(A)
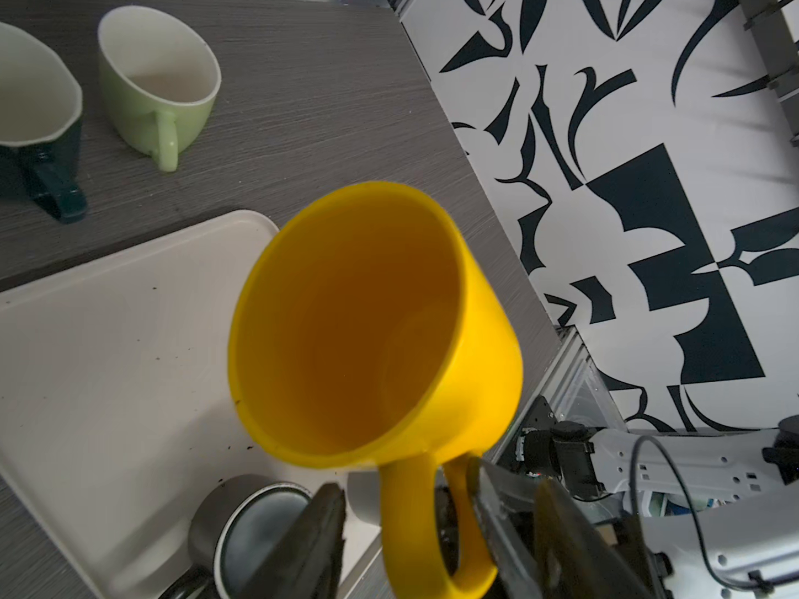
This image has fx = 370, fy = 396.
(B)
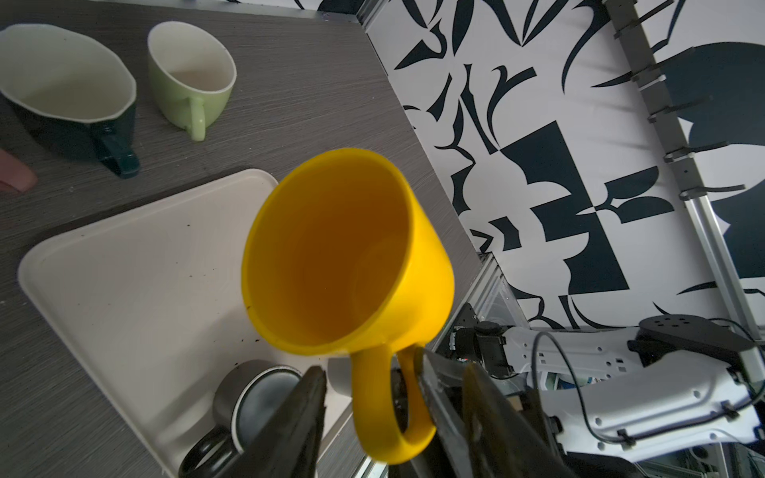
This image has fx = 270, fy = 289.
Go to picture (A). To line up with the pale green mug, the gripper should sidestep left.
